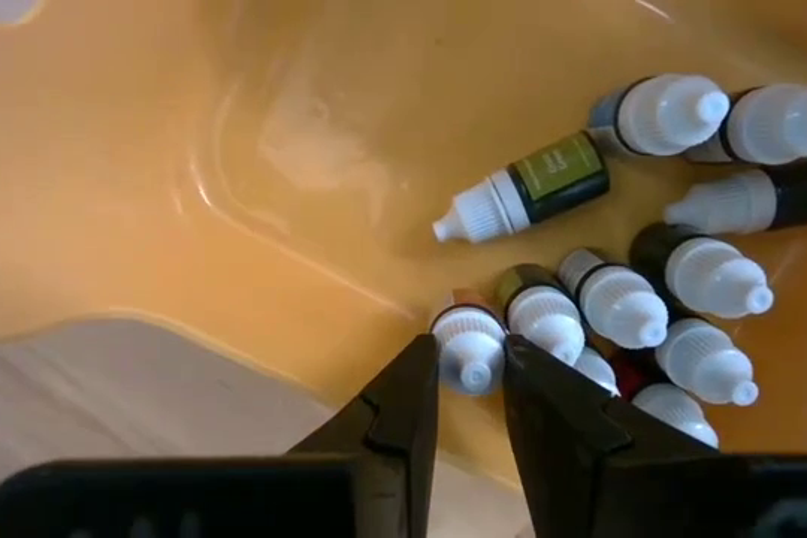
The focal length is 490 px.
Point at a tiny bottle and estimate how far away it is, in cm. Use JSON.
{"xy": [789, 120], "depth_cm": 10.2}
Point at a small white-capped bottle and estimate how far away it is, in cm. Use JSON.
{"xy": [617, 299], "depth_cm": 11.4}
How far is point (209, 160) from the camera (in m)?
0.14
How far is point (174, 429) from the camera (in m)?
0.17
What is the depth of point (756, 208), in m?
0.13
